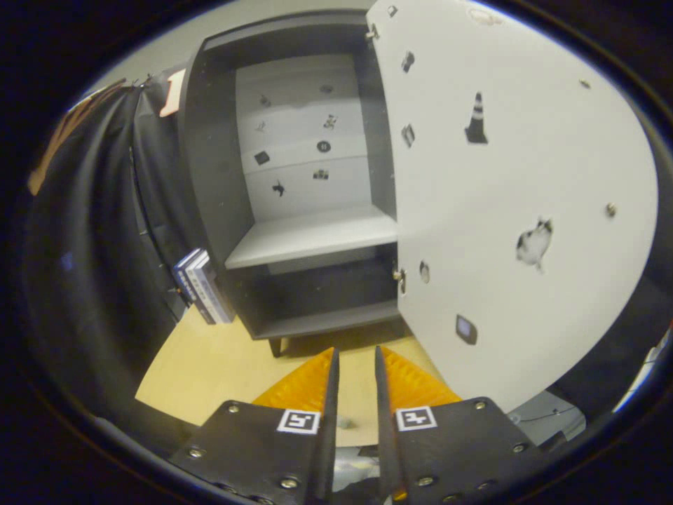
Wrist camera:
[request] Estimate how far from the lens the point at (372, 317) is. In inches, please. Format: JSON
[reply] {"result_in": 18.7}
[request] I need to know which of the smooth pale shelf at (313, 238) and the point at (428, 263) is farther from the camera. Format: JSON
[reply] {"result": "smooth pale shelf at (313, 238)"}
[request] is the point at (302, 146) nearer to camera compared to the point at (523, 201)
Format: JSON
[reply] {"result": false}
[request] How far does the camera sit from the point at (418, 350)? In inches, please. Format: JSON
[reply] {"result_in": 19.5}
[request] The point at (407, 201) is less than 20 in from camera, true? Format: JSON
[reply] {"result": true}
[request] Looking at this photo, what's the depth of the point at (498, 257)? In inches, please. Format: JSON
[reply] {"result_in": 7.1}
